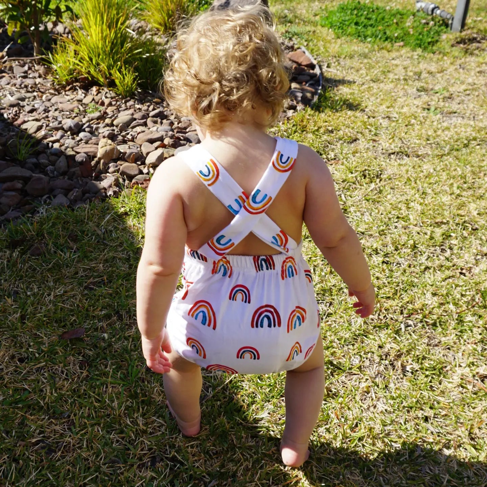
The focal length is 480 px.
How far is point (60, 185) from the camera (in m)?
3.375
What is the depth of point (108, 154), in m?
3.574
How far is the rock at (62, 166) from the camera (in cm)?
351.0
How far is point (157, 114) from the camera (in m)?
4.180
